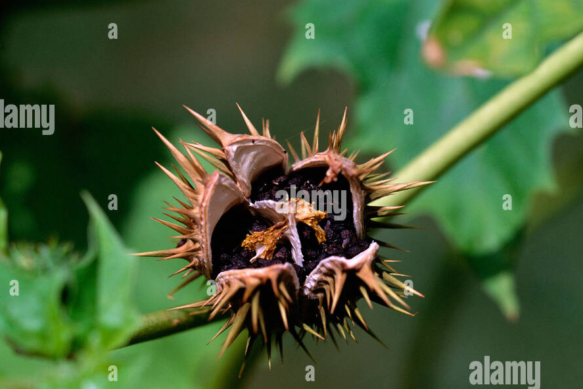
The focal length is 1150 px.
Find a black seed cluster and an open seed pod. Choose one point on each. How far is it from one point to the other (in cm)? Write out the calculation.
Black seed cluster: at (307, 237), depth: about 19.9 cm
Open seed pod: at (282, 233), depth: about 19.9 cm
Gap across the image: about 0.4 cm
Depth gap = 19.9 - 19.9 = 0.0 cm
Distance = sqrt(gap across the image^2 + depth gap^2) = sqrt(0.4^2 + 0.0^2) = 0.4 cm
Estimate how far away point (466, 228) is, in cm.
27.6
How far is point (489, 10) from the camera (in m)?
0.16
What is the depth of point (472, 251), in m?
0.27
